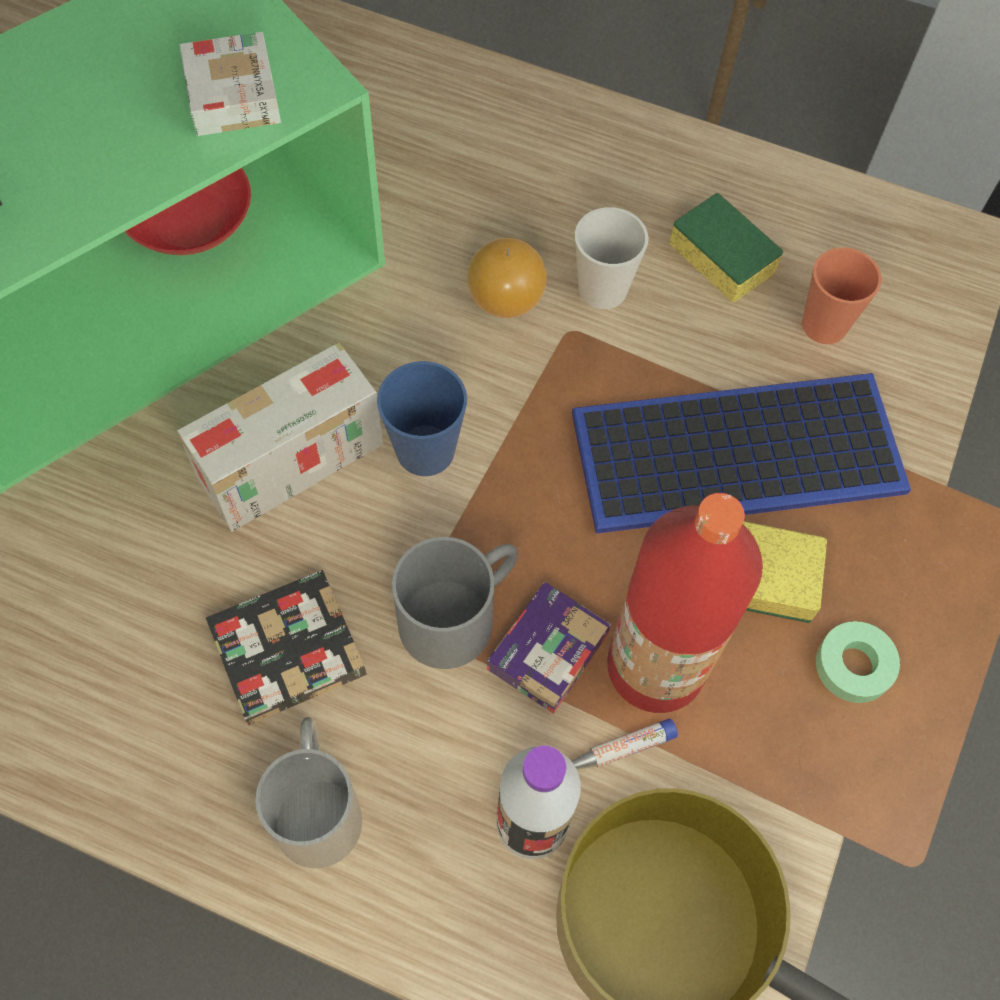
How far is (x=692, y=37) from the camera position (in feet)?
8.712

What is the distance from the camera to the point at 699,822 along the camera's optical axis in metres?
1.004

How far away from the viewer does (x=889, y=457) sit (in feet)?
3.836

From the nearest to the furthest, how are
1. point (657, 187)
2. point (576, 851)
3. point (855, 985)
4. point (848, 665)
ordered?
point (576, 851) < point (848, 665) < point (657, 187) < point (855, 985)

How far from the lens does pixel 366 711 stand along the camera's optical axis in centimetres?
106.7

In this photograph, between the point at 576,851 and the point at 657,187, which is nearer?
the point at 576,851

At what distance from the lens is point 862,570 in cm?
113.6

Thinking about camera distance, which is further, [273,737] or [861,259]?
[861,259]

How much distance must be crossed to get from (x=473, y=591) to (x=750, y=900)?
13.80 inches

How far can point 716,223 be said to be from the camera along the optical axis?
1.263m

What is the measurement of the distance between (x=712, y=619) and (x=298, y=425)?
1.362 ft

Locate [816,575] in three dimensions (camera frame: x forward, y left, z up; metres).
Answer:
(1.096, -0.281, -0.067)

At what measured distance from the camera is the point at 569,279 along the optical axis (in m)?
1.273

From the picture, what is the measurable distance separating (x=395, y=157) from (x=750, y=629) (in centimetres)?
63.7

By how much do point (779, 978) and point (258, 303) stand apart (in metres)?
0.785

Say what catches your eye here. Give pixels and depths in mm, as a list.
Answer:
- cup [423, 412]: 1171 mm
- box [229, 83]: 1021 mm

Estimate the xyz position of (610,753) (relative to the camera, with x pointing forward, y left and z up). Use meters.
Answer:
(1.038, -0.093, -0.213)

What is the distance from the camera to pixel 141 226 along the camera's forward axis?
4.152ft
